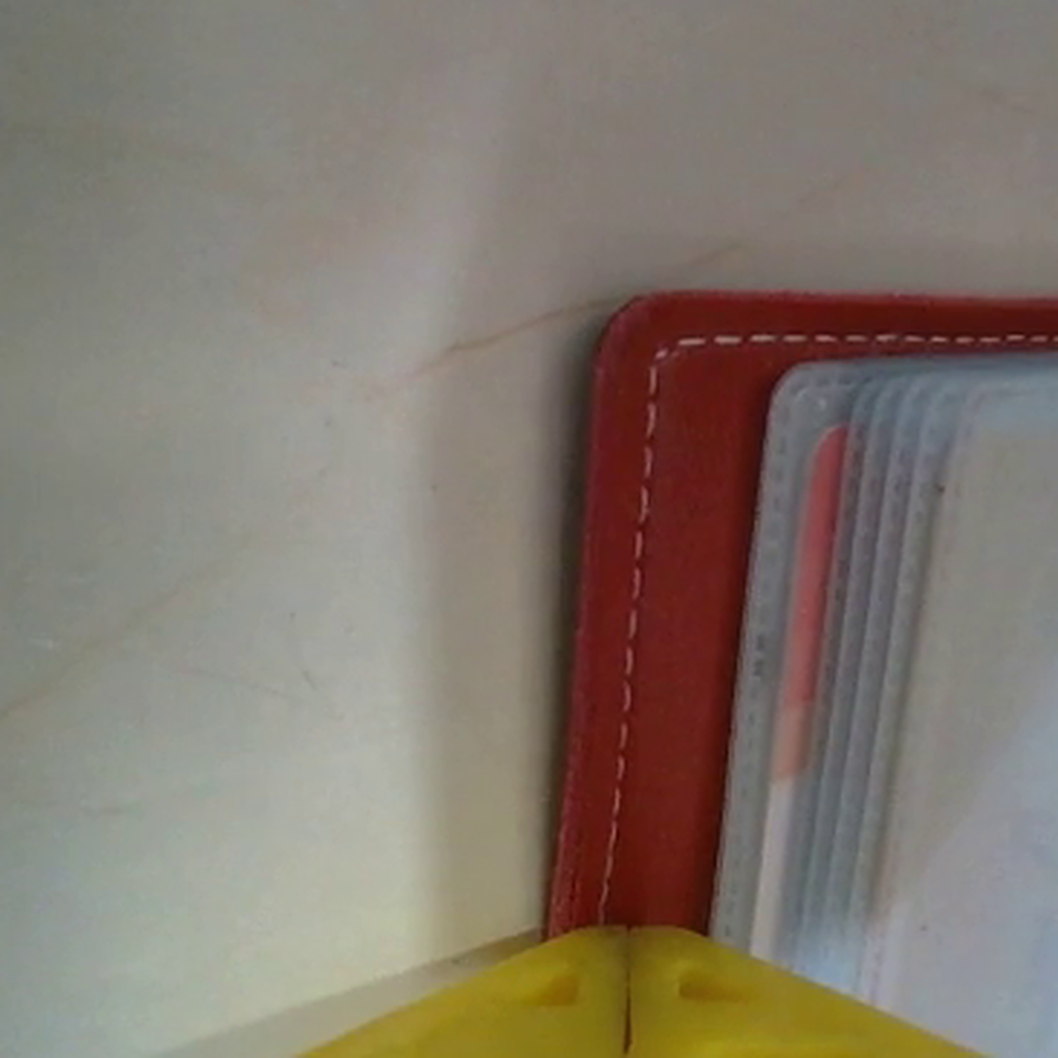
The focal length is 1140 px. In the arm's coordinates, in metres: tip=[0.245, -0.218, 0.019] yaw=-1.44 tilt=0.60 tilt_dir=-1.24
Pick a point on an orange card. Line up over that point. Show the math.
Orange card: pixel (816, 568)
Spot straight below the gripper: (610, 967)
Gap right in the picture ≈ 0.013 m
Gap up in the picture ≈ 0.036 m
Picture right, in the arm's axes = (cos(yaw), sin(yaw)) = (cos(-1.44), sin(-1.44)) = (0.130, -0.991)
Picture up, in the arm's axes = (-sin(yaw), cos(yaw)) = (0.991, 0.130)
Move = gap right × picture right + gap up × picture up = 0.013 × (0.130, -0.991) + 0.036 × (0.991, 0.130) = (0.037, -0.008) m
Target = tip + move = (0.245, -0.218) + (0.037, -0.008) = (0.282, -0.226) m
Length of the move = √(0.037² + (-0.008)²) = 0.038 m
Lined up before the move (within 0.02 m)? 0.038 ≥ 0.02, so no
